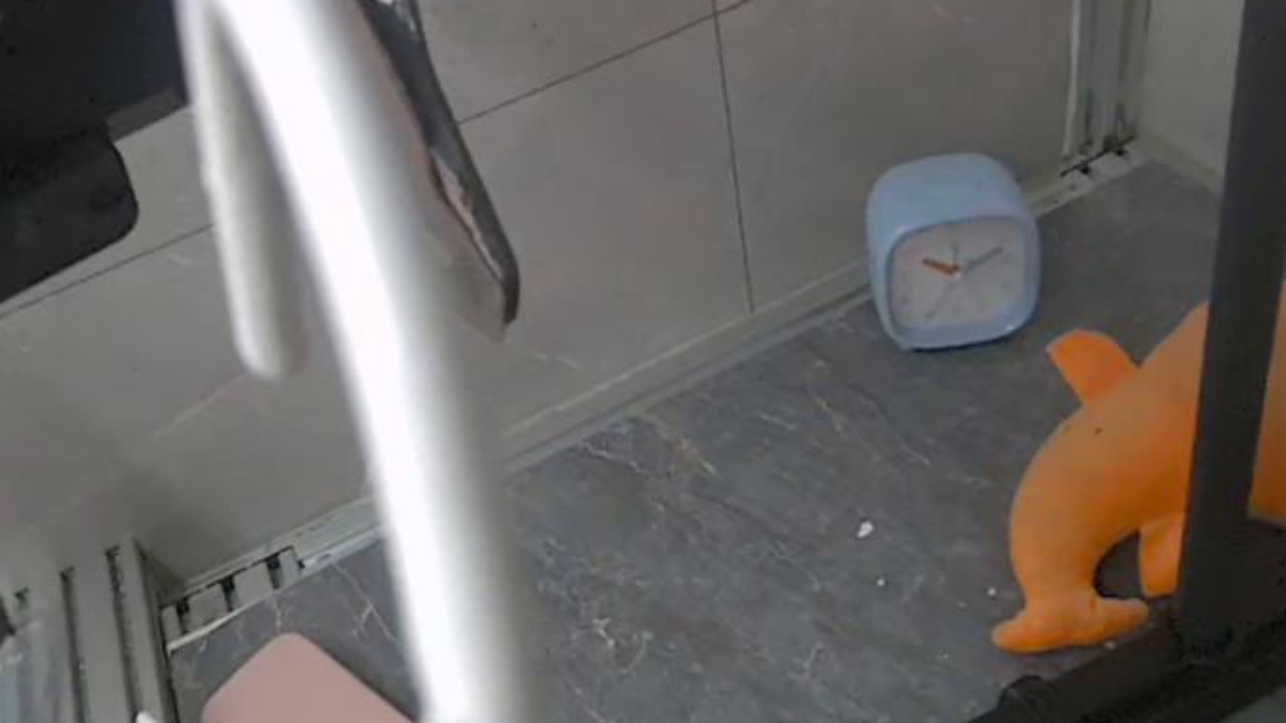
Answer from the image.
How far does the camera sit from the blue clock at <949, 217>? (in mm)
703 millimeters or so.

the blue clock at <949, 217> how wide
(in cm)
It measures about 9.2 centimeters.

